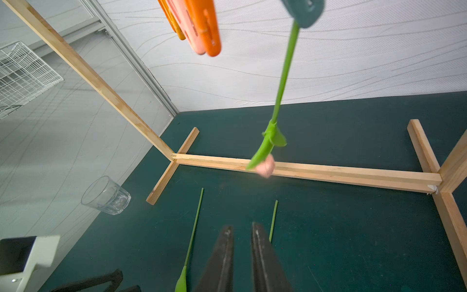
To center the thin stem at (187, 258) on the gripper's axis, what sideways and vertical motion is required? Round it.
Left: 11 centimetres and down: 26 centimetres

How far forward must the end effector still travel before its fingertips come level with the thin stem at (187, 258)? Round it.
14 centimetres

